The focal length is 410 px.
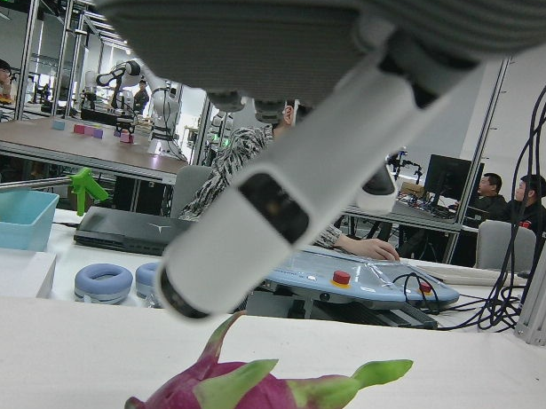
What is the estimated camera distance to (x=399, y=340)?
0.579 m

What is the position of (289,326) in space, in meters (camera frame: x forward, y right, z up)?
(0.542, 0.022, -0.161)

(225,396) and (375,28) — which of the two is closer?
(375,28)

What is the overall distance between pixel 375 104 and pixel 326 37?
1.8cm

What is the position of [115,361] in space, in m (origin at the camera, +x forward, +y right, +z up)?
(0.390, -0.149, -0.149)

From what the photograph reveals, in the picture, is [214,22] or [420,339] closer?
[214,22]

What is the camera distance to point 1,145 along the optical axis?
1.912 metres

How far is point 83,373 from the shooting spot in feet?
1.193

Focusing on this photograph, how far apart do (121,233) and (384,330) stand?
0.618 meters

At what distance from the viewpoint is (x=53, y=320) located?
0.432 meters

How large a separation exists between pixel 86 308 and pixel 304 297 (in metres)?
0.356

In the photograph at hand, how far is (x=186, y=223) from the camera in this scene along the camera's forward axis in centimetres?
114.8

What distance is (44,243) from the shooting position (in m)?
0.790

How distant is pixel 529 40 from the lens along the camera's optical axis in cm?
6.6

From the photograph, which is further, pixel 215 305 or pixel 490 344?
pixel 490 344

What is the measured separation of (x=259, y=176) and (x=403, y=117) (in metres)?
0.028

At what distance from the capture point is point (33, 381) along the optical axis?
33.9cm

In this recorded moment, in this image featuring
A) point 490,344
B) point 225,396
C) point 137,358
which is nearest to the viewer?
point 225,396

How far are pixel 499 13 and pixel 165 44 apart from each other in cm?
6.0

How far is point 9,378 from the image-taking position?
33.6 cm

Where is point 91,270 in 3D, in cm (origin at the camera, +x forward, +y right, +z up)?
(66.2, -29.4, -10.6)

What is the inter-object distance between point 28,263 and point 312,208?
0.638 metres

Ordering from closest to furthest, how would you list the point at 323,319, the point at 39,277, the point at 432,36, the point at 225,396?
the point at 432,36 → the point at 225,396 → the point at 39,277 → the point at 323,319
